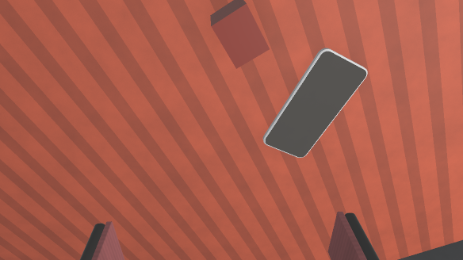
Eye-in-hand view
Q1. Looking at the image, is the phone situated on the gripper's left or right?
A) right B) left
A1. A

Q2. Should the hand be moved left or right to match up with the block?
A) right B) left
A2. A

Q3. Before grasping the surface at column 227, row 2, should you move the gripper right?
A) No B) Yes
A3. B

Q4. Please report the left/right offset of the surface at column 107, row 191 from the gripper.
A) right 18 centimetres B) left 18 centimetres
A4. B

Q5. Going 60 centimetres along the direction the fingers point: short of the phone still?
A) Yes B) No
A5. B

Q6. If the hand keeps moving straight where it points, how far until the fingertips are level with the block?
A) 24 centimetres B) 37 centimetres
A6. A

